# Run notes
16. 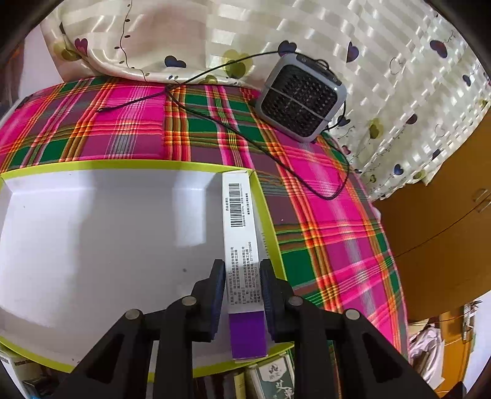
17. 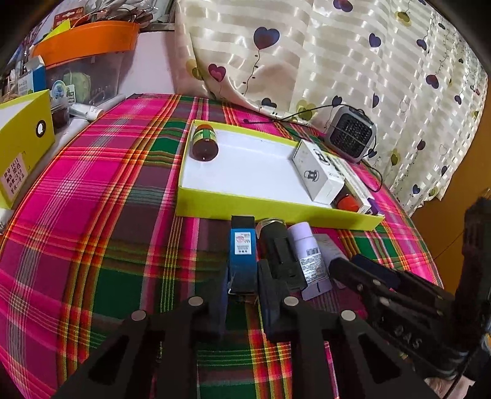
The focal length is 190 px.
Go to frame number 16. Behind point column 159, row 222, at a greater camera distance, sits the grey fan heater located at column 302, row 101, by 92 millimeters.
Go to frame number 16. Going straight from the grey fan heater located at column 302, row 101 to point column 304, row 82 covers 32 millimeters.
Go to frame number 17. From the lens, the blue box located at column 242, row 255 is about 104 millimeters away.
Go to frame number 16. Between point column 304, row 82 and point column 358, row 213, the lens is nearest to point column 304, row 82.
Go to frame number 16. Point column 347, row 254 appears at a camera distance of 214 millimeters.
